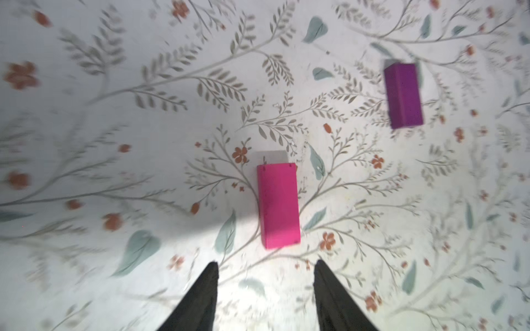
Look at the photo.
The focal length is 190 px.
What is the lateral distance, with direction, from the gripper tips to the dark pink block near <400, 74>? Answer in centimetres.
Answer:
Right: 13.0 centimetres.
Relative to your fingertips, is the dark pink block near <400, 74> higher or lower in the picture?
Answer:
Higher.
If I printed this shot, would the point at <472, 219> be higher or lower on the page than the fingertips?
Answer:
Higher.
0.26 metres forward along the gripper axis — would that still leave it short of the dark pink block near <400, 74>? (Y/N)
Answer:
N.
